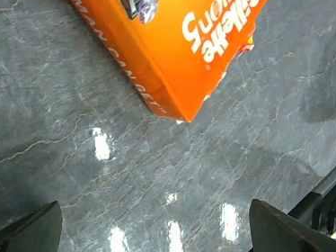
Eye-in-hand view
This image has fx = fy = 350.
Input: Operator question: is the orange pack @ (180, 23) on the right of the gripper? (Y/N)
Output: Y.
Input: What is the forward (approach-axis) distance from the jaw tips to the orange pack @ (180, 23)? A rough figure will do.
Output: Approximately 7 cm.
